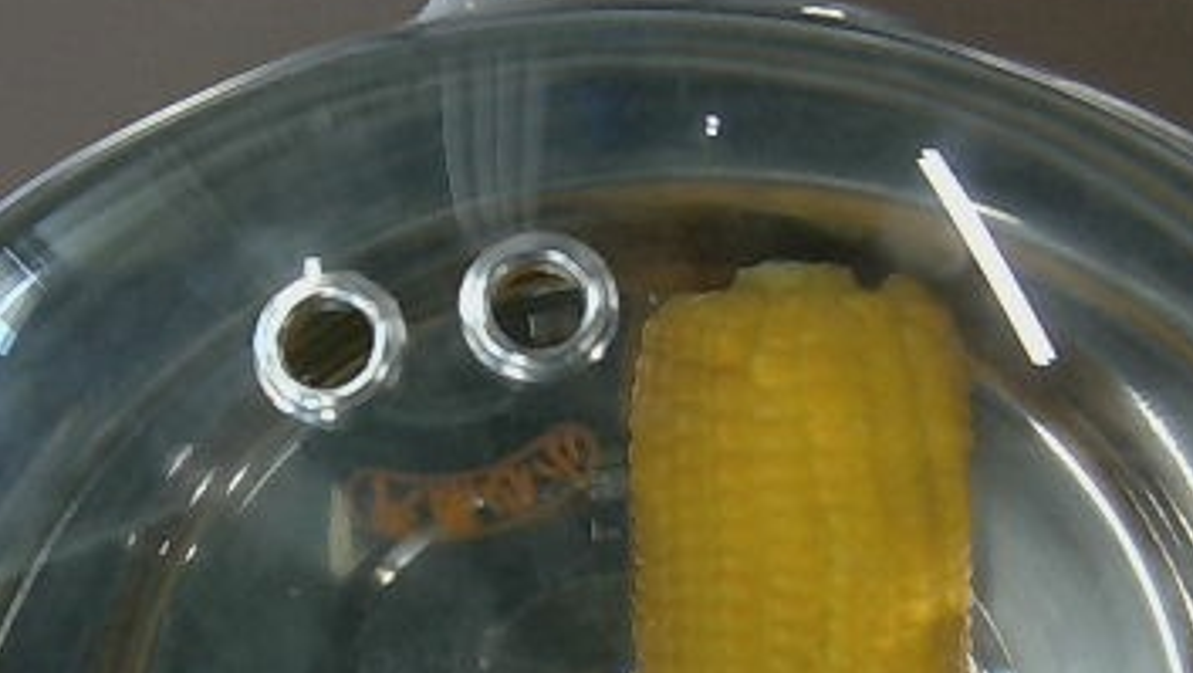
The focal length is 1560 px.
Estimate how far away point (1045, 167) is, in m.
0.182
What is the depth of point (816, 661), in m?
0.225
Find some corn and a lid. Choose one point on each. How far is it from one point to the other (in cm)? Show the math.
Corn: pixel (802, 400), depth ~ 21.8 cm
Lid: pixel (157, 613), depth ~ 24.4 cm
Gap in the image plane ~ 10.1 cm
Depth gap = 24.4 - 21.8 = 2.6 cm
Total distance = sqrt(gap in the image plane**2 + depth gap**2) = sqrt(10.1**2 + 2.6**2) = 10.4 cm
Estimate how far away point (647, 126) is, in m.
0.196
